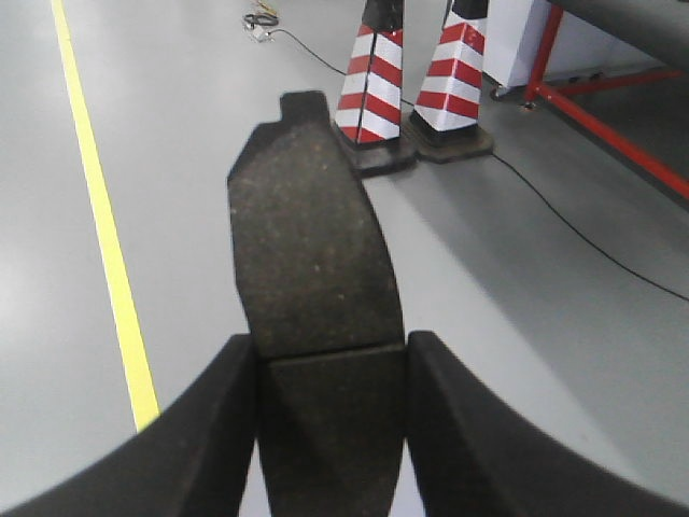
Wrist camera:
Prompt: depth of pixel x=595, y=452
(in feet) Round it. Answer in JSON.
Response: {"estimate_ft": 4}

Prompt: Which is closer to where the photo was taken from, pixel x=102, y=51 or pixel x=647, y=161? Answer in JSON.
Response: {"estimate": "pixel x=647, y=161"}

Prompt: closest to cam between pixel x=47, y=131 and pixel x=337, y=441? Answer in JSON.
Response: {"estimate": "pixel x=337, y=441"}

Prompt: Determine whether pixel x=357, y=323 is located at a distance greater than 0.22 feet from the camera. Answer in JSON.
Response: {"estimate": true}

